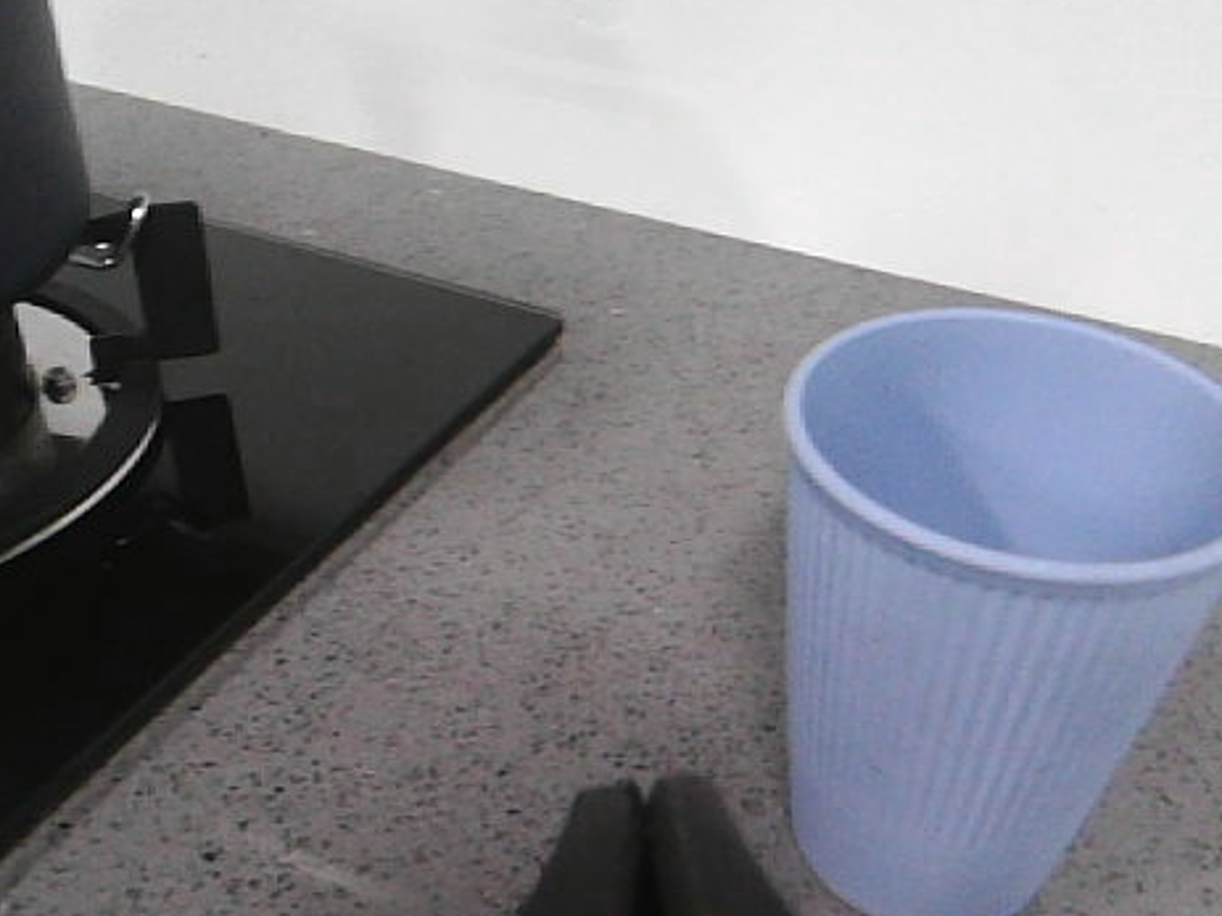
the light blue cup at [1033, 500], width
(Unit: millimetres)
74 millimetres
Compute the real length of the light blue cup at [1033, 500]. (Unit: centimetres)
11.9 centimetres
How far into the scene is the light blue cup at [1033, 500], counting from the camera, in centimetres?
26.9 centimetres
